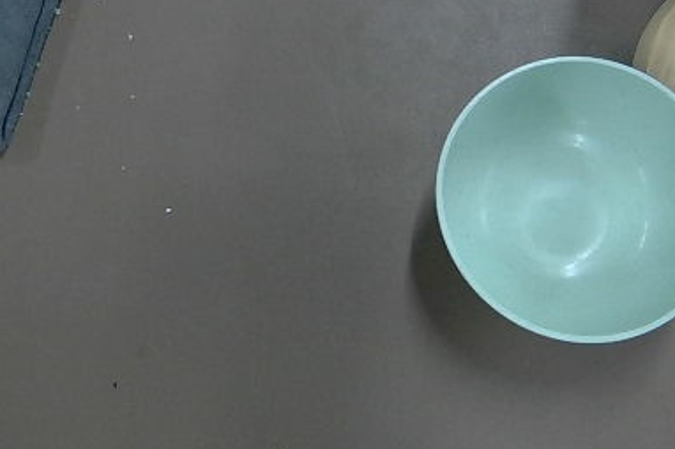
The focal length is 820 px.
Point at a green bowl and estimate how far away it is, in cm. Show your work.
Pixel: (583, 205)
Edges: (583, 57), (583, 342)
Apparent size = 342 - 57 = 285 px
Real size ≈ 13.3 cm
Distance from the camera = focal length * real size / apparent size = 820 * 13.3 / 285 = 38.3 cm
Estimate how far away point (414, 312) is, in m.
0.422
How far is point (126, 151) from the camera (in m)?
0.444
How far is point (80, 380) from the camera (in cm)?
41.8
